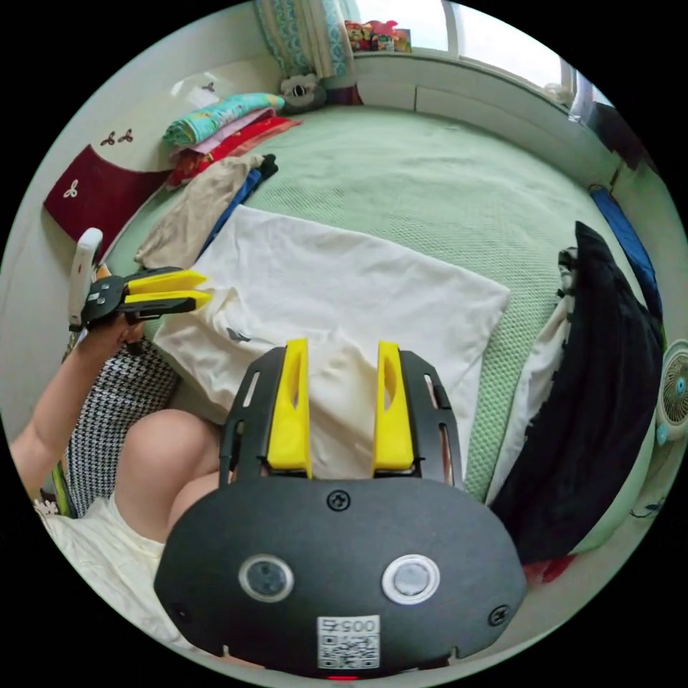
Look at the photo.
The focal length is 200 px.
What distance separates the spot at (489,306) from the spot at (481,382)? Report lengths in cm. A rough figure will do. Roughly 8 centimetres in a straight line.
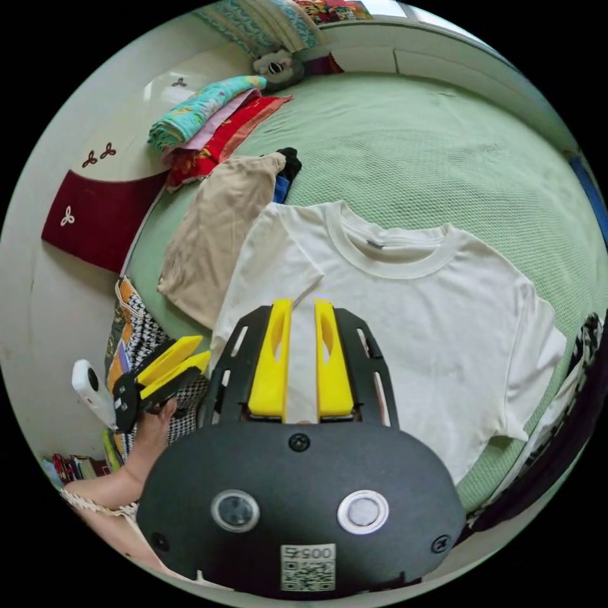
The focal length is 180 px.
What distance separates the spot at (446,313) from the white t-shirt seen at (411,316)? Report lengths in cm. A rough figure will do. Roughly 4 centimetres in a straight line.
